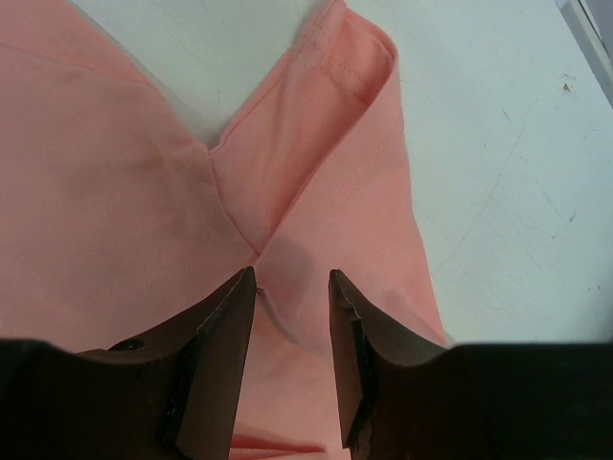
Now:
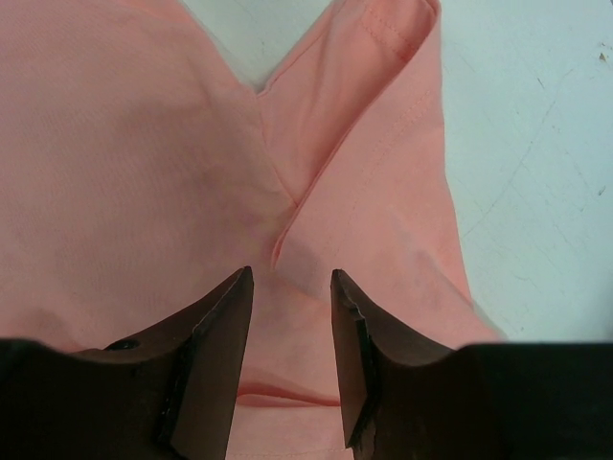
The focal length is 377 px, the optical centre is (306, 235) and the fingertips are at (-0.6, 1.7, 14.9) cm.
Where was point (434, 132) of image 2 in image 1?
[399, 172]
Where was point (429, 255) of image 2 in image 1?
[399, 294]
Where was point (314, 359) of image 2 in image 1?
[286, 405]
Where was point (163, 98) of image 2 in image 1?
[113, 156]
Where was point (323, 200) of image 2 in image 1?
[286, 248]
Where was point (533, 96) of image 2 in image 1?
[500, 129]
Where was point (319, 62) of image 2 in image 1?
[277, 109]
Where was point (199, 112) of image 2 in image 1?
[152, 168]
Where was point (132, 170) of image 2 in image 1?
[85, 229]
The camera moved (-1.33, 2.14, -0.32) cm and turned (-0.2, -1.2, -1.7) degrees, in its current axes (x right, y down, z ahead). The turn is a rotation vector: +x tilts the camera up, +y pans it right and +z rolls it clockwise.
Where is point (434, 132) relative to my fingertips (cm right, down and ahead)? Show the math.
In image 1: (399, 172)
Lens distortion: small
Without the rotation = (399, 172) rotated by (0.2, 1.2, 1.7) degrees = (409, 173)
Disparity in y = 173 − 132 = 41 px
Pixels from centre = 173 − 235 = -62 px
Depth = (focal length × move down − pixels from centre × move ahead) / disparity = (377 × 2.14 − (-62) × (-0.32)) / 41 = (806.78 − 19.84) / 41 = 786.94 / 41 = 19.2 cm
Right of the camera = (x − centre x) × depth / focal length = (434 − 306) × 19.2 / 377 = 6.5 cm
Down from the camera = (y − centre y) × depth / focal length = (132 − 235) × 19.2 / 377 = -5.2 cm
Offset = (right, down, depth) − fingertips = (6.5, -5.2, 19.2) − (-0.6, 1.7, 14.9) = (7.1, -6.9, 4.3) cm
Is that point where the fingertips would close? no
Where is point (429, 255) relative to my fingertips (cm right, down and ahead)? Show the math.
In image 1: (399, 294)
Lens distortion: small
Without the rotation = (399, 294) rotated by (0.2, 1.2, 1.7) degrees = (406, 296)
Disparity in y = 296 − 255 = 41 px
Pixels from centre = 296 − 235 = 61 px
Depth = (focal length × move down − pixels from centre × move ahead) / disparity = (377 × 2.14 − 61 × (-0.32)) / 41 = (806.78 − (-19.52)) / 41 = 826.3 / 41 = 20.2 cm
Right of the camera = (x − centre x) × depth / focal length = (429 − 306) × 20.2 / 377 = 6.6 cm
Down from the camera = (y − centre y) × depth / focal length = (255 − 235) × 20.2 / 377 = 1.1 cm
Offset = (right, down, depth) − fingertips = (6.6, 1.1, 20.2) − (-0.6, 1.7, 14.9) = (7.2, -0.6, 5.3) cm
Is that point where the fingertips would close? no
